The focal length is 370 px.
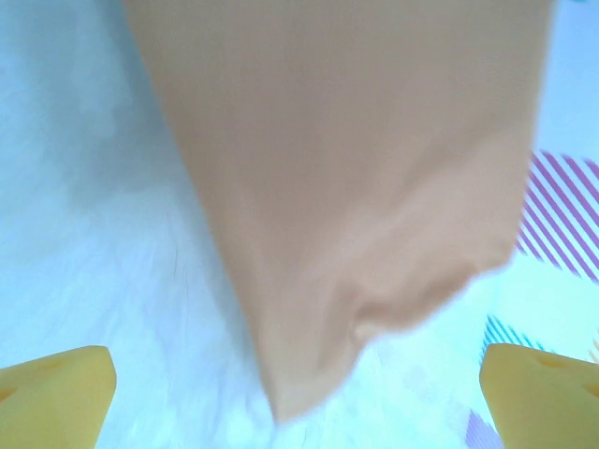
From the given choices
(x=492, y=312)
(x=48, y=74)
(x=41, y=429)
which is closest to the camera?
(x=41, y=429)

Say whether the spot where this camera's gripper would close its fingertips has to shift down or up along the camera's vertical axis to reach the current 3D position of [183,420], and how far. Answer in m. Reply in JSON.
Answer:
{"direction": "down", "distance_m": 0.059}

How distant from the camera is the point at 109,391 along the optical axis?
92 millimetres

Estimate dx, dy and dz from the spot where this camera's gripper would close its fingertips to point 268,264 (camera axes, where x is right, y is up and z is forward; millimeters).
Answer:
(-11, 20, 53)

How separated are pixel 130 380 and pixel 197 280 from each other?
0.050 m

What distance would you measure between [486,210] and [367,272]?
9.0 cm

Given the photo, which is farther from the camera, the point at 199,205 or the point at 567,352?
the point at 567,352

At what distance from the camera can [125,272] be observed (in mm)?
132

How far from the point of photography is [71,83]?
0.102m

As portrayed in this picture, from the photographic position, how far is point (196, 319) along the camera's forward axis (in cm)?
15.7

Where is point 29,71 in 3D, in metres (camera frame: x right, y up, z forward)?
(-0.070, 0.041, 0.096)

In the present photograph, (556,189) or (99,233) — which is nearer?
(99,233)

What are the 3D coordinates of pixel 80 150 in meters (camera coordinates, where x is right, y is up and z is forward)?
(-0.064, 0.023, 0.109)

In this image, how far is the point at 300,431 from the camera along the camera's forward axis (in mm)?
240

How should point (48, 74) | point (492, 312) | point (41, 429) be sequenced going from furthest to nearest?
point (492, 312), point (48, 74), point (41, 429)

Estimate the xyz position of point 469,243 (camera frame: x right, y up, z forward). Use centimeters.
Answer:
(10.7, -1.1, 22.3)

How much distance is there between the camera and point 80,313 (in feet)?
0.420

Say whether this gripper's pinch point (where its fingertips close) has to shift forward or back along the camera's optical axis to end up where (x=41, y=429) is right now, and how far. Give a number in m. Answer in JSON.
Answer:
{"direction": "back", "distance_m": 0.024}

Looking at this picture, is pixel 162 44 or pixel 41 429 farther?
pixel 162 44

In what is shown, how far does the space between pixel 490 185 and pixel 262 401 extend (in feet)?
0.588

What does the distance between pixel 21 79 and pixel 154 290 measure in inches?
3.16

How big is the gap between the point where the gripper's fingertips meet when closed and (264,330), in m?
0.066

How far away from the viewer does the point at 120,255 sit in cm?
12.8

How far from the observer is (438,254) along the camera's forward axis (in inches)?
8.36

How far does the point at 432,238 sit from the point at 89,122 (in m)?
0.172

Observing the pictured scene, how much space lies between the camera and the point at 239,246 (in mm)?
138

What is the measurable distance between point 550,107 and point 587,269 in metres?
0.118
